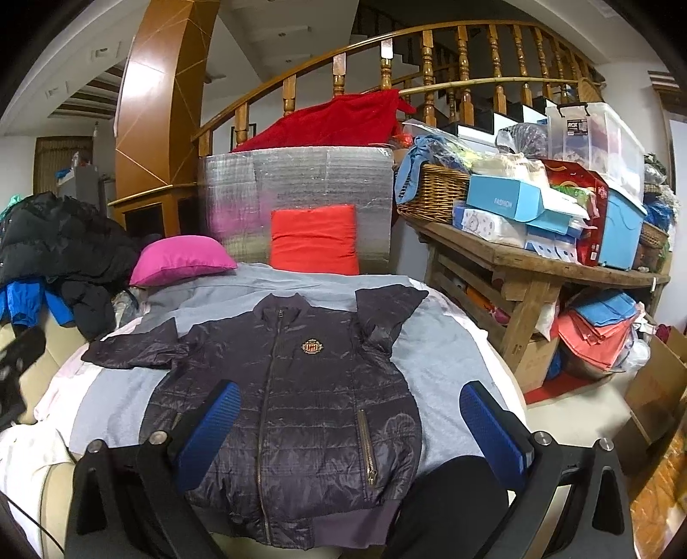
how far away is the dark quilted jacket at x=301, y=396 from the camera in this shot
Tell me briefly. -> 45.1 cm from the camera.
Give me the range from the camera to the pink pillow at x=180, y=260. Tell me briefly. -> About 75.9 cm from the camera.
Pixel x=329, y=213 is how far from the camera? Tell me briefly. -> Somewhere near 120.9 cm.
Locate a red cushion with one point. -> x=316, y=239
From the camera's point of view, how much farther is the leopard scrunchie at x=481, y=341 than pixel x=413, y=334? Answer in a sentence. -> I can't see the leopard scrunchie here.
Checking: how far is pixel x=235, y=320 from the grey cloth at x=442, y=370? Answer in a sentence. -> My estimate is 55.3 cm.
